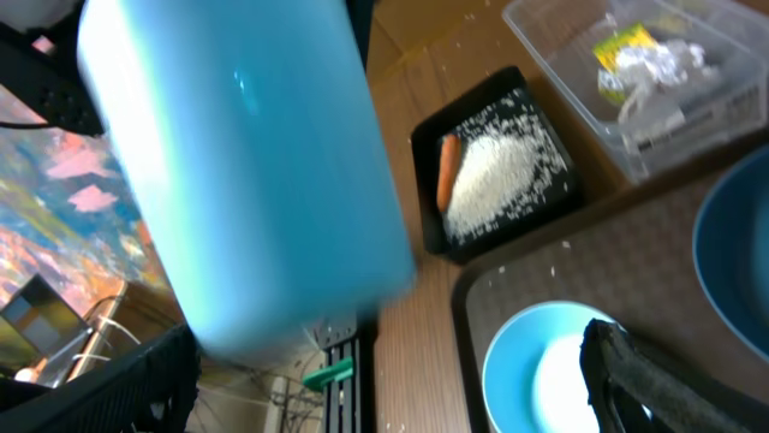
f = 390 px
Prompt: How long is a straight line from the fingertips to the blue plate at pixel column 729, row 248?
a. 0.218 metres
b. 0.316 metres
c. 0.150 metres
d. 0.459 metres
Response: b.

